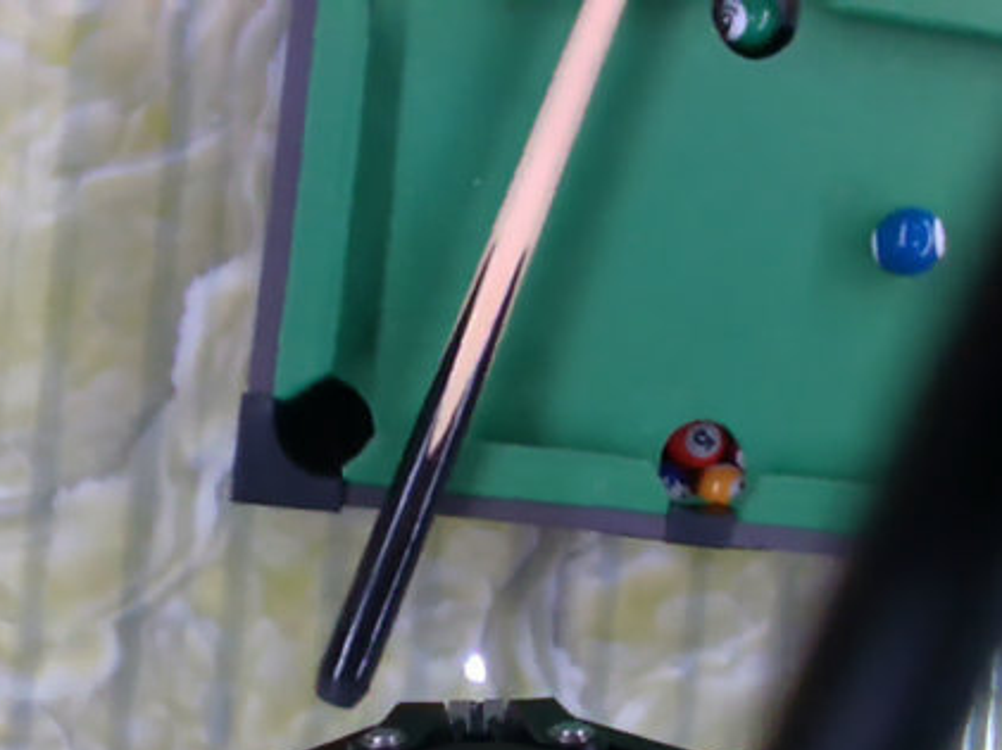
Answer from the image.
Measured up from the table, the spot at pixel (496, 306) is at 87 millimetres.
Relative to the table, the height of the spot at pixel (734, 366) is 54 millimetres.
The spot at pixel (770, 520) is 71 millimetres above the table.
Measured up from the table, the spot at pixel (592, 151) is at 55 millimetres.
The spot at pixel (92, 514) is 0 millimetres above the table.
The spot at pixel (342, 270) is 73 millimetres above the table.
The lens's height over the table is 461 millimetres.
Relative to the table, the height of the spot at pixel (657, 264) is 54 millimetres.
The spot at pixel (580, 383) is 54 millimetres above the table.
